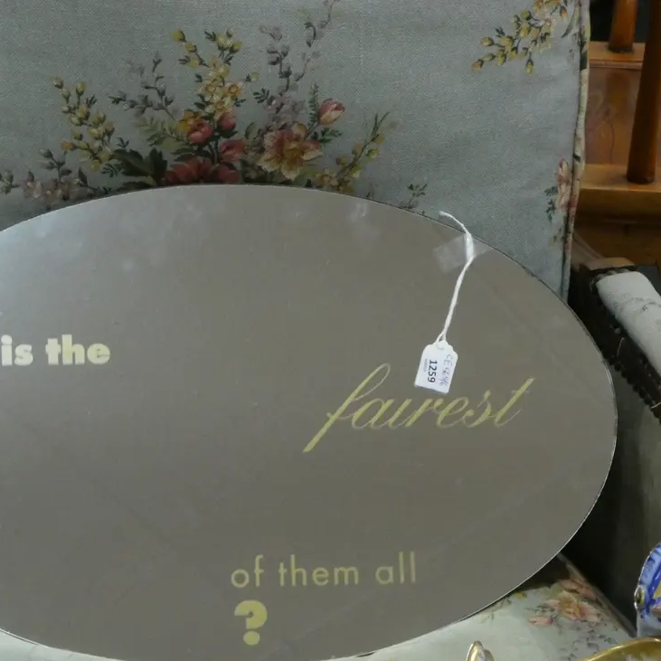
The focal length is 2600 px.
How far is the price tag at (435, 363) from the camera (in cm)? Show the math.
Opposite edges: (444, 340), (430, 390)
Actual span ≈ 3.8 cm
Span in the image = sqrt((444 - 430)^2 + (390 - 340)^2) = 52 px
Distance from the camera = focal length * actual span / span in the image = 2600 * 3.8 / 52 = 190.0 cm
